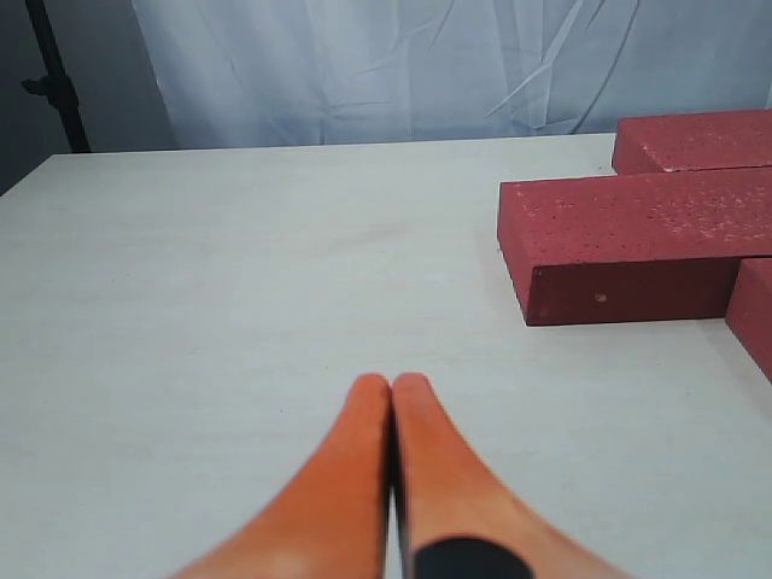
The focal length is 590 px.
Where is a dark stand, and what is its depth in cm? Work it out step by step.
Pixel: (54, 71)
Opposite edges: (24, 88), (65, 74)
Apparent size = sqrt((65 - 24)^2 + (88 - 74)^2) = 43 px
Actual size ≈ 5.2 cm
Depth = focal length * actual size / apparent size = 590 * 5.2 / 43 = 71.3 cm
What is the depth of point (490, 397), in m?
0.349
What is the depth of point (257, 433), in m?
0.336
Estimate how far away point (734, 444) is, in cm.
31.3
